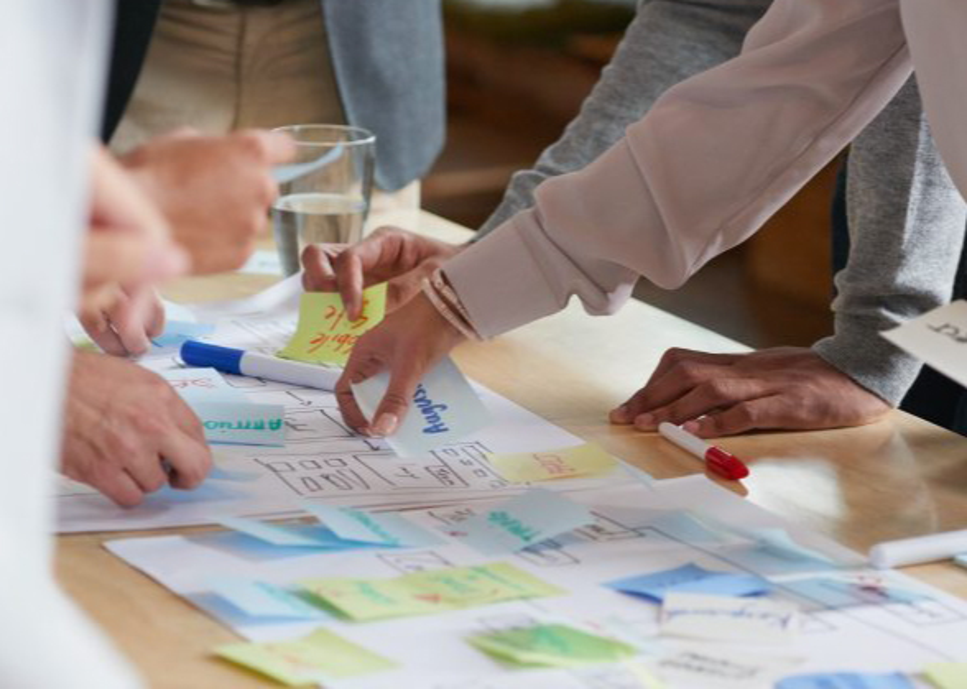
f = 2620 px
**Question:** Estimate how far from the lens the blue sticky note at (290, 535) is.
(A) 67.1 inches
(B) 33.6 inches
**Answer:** (A)

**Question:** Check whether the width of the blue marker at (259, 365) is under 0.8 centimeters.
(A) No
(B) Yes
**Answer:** (A)

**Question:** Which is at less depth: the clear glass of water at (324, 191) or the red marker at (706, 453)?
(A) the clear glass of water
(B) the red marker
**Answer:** (B)

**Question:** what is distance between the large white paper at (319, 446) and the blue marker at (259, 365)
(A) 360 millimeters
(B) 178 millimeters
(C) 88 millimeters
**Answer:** (B)

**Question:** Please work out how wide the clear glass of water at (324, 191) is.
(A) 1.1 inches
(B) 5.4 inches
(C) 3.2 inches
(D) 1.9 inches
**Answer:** (C)

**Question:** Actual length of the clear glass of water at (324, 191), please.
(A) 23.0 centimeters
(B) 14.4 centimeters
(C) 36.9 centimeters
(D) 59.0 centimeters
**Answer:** (B)

